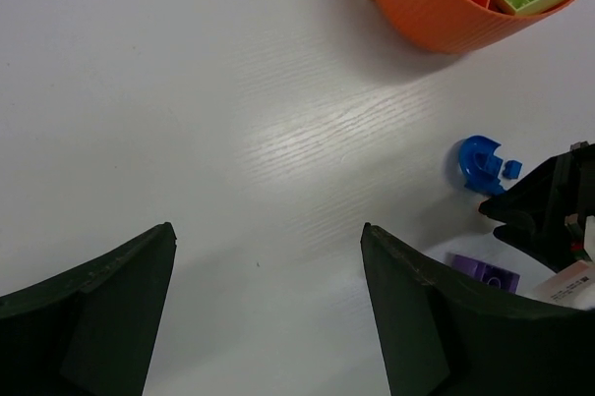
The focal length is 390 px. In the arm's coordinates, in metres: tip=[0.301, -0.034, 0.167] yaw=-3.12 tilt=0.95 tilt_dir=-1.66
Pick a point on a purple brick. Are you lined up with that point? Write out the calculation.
Purple brick: at (500, 278)
Spot straight below the gripper: (242, 223)
Offset right in the image ≈ 0.223 m
Offset up in the image ≈ -0.051 m
Image right, in the arm's axes = (cos(yaw), sin(yaw)) = (cos(-3.12), sin(-3.12)) = (-1.000, -0.022)
Image up, in the arm's axes = (-sin(yaw), cos(yaw)) = (0.022, -1.000)
Move = offset right · image right + offset up · image up = 0.223 · (-1.000, -0.022) + (-0.051) · (0.022, -1.000) = (-0.224, 0.046) m
Target = tip + move = (0.301, -0.034) + (-0.224, 0.046) = (0.077, 0.012) m
Length of the move = √((-0.224)² + 0.046²) = 0.229 m
Lined up (within 0.02 m)? 0.229 ≥ 0.02, so no
